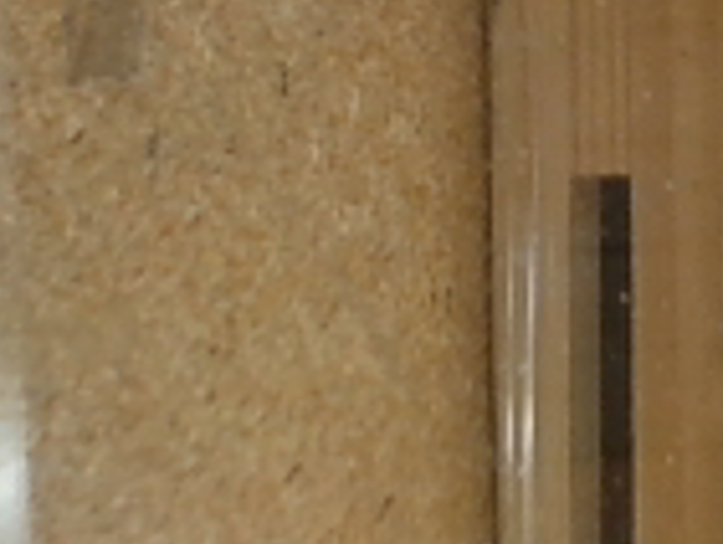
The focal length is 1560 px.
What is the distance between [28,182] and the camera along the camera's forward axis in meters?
0.175

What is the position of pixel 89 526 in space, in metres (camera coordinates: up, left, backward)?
(-0.030, 0.032, -0.183)

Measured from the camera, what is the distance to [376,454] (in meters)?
0.224

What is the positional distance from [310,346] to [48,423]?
0.046 meters

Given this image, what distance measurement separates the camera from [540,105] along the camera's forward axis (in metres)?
0.234

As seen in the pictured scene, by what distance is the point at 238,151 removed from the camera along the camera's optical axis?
20.1 centimetres

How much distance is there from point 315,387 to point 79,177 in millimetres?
50

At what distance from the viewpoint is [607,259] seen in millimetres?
230

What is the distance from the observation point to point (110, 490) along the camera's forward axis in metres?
0.186

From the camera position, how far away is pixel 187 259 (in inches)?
7.65

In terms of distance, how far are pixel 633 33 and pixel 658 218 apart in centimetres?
2.6

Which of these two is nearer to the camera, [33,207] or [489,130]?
[33,207]

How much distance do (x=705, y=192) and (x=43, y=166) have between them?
0.095 metres

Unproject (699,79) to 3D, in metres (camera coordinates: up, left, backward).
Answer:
(0.026, -0.046, -0.221)

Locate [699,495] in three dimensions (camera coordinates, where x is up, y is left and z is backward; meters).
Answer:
(-0.032, -0.048, -0.225)

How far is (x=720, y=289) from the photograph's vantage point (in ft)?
0.724

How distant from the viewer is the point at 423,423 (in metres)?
0.232

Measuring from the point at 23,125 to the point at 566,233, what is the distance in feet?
0.298

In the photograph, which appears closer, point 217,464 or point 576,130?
point 217,464

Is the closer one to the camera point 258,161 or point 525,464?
point 258,161

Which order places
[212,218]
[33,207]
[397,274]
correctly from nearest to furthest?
1. [33,207]
2. [212,218]
3. [397,274]

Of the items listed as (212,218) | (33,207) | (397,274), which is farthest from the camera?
(397,274)

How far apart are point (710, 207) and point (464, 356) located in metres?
0.043
